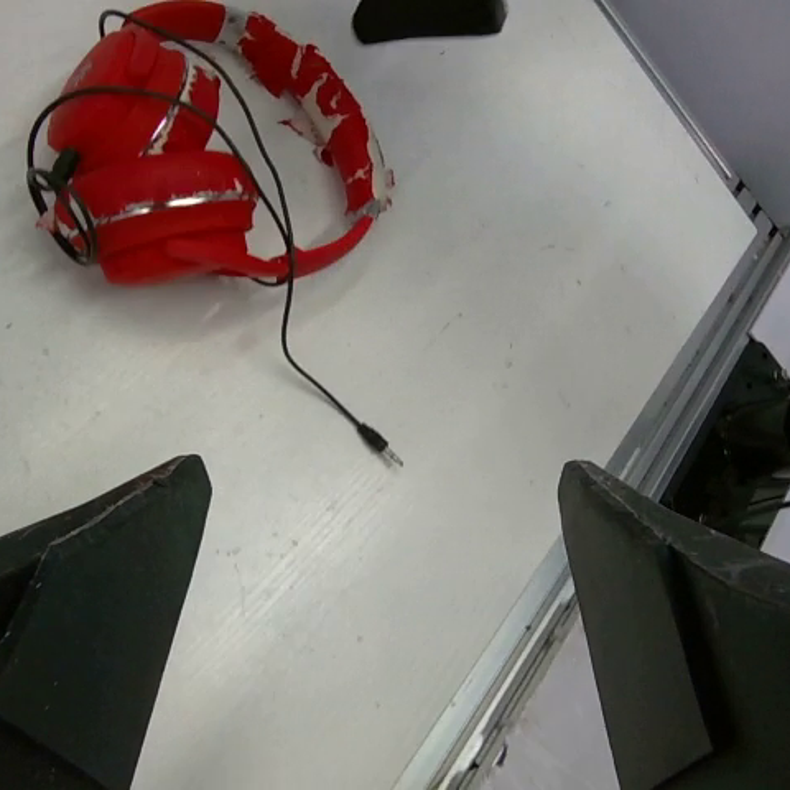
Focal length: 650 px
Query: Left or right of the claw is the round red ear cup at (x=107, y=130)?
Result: Left.
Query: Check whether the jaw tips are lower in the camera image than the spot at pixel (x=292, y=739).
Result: No.
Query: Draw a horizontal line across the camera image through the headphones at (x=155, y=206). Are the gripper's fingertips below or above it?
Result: Below.
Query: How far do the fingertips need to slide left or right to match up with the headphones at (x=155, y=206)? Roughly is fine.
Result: 10 cm left.
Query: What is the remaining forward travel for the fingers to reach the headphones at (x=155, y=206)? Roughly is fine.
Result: Roughly 16 cm.
